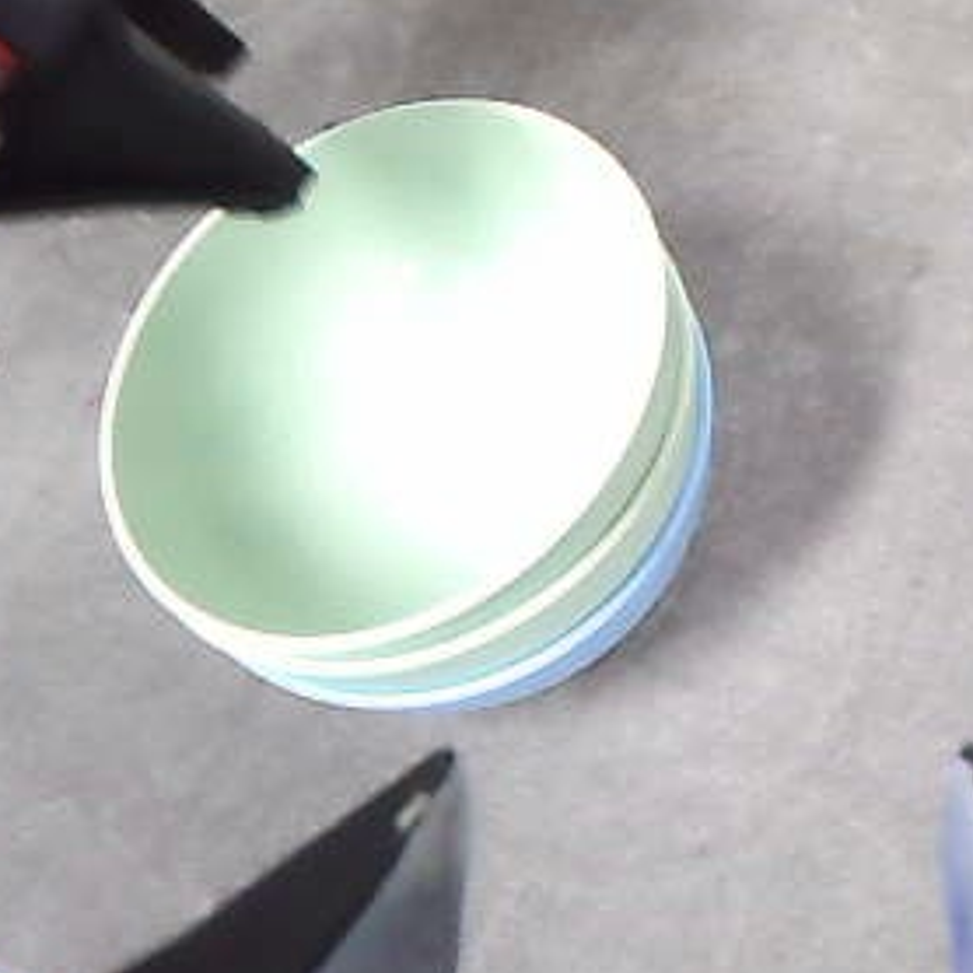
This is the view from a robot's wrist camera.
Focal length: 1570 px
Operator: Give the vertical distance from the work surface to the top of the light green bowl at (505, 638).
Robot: approx. 7.4 cm
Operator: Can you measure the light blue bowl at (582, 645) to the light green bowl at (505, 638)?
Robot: approx. 2.9 cm
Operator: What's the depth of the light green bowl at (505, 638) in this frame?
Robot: approx. 32.5 cm
